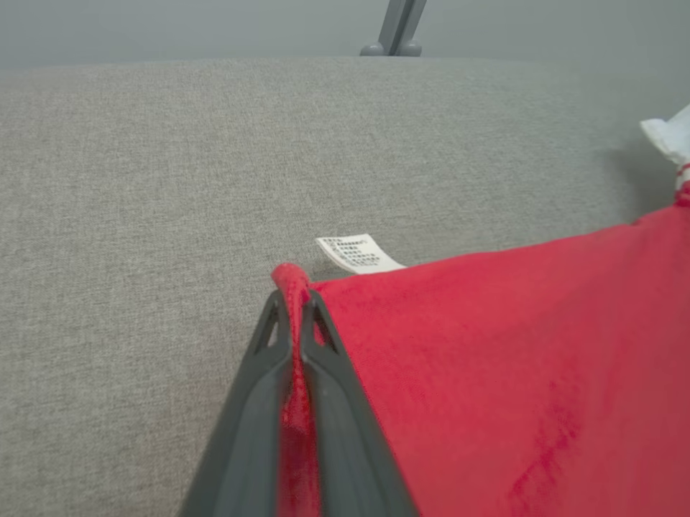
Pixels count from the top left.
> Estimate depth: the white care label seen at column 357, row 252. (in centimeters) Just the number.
15.9
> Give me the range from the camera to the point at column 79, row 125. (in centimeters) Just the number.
18.7
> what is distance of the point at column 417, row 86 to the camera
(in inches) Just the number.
10.8
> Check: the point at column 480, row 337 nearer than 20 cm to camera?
yes
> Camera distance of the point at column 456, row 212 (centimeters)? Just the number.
19.8
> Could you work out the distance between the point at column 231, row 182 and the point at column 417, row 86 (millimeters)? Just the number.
174
